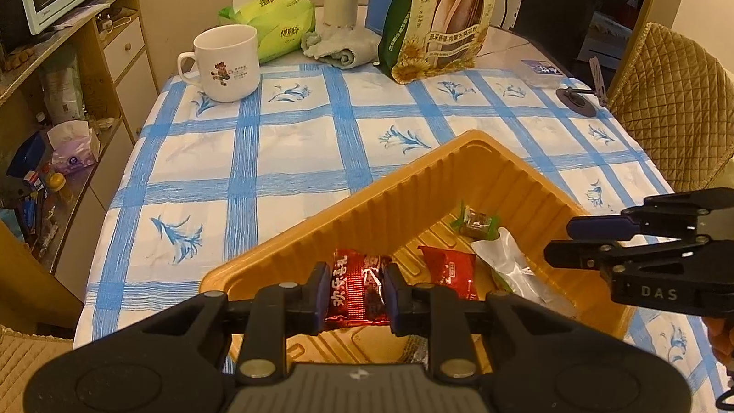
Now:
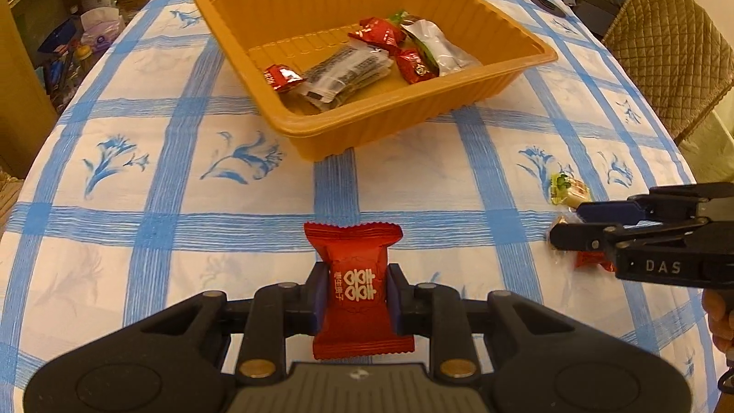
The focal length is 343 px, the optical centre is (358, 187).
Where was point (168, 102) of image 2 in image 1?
out of view
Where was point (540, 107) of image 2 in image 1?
hidden
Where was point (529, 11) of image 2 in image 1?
[566, 123]
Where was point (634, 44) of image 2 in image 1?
[646, 104]
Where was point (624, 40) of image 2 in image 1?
[635, 100]
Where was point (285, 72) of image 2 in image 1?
hidden
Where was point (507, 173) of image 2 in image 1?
out of view
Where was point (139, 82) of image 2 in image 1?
hidden
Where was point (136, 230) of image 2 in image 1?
out of view
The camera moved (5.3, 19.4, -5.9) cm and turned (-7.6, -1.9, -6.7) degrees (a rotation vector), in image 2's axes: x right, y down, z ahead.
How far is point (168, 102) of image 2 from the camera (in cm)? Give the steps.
Same point in image 1: out of view, so can't triangulate
Estimated depth ≈ 25.3 cm
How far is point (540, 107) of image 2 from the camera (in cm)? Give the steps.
Same point in image 1: hidden, so can't triangulate
Estimated depth ≈ 31.7 cm
